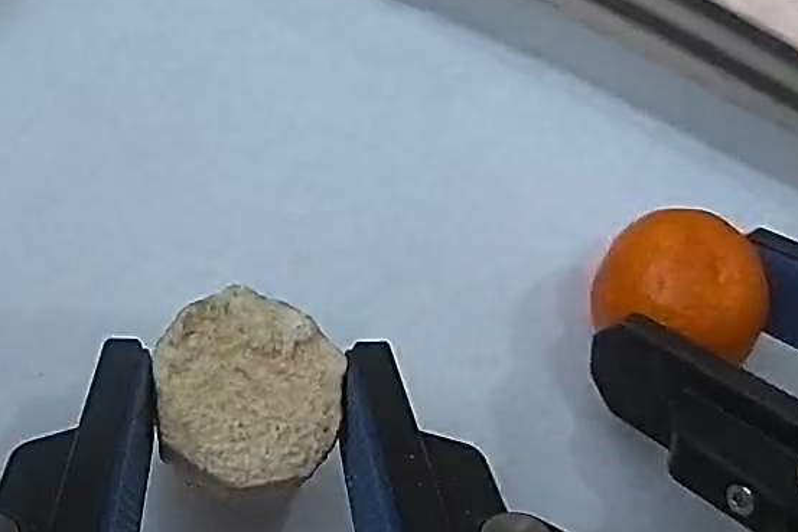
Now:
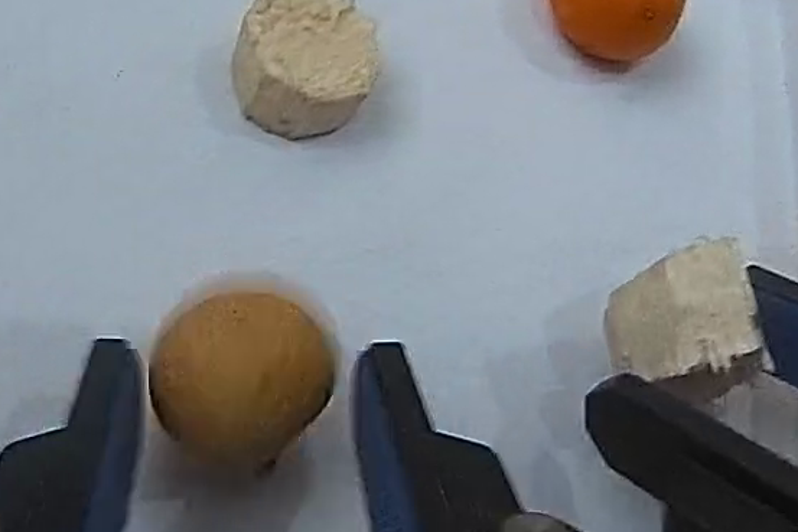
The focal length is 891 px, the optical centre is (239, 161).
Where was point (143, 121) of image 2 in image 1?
[92, 227]
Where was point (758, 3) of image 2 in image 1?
hidden
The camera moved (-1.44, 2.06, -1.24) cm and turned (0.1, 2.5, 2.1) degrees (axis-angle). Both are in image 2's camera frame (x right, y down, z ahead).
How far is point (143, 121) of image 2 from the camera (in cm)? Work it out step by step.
Match in image 1: (92, 227)
Lens distortion: small
Corrected for the turn = (92, 227) rotated by (-0.1, -2.5, -2.1) degrees = (54, 235)
Shift in y = 235 - 121 = 114 px
Pixels from centre = 235 - 161 = 74 px
Depth = (focal length * move down - pixels from centre * move ahead) / shift = (891 * 2.06 - 74 * (-1.24)) / 114 = (1835.46 - (-91.76)) / 114 = 1927.22 / 114 = 16.9 cm
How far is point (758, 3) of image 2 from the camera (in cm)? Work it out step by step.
Match in image 1: hidden, so can't triangulate
Estimated depth ~ 21.5 cm
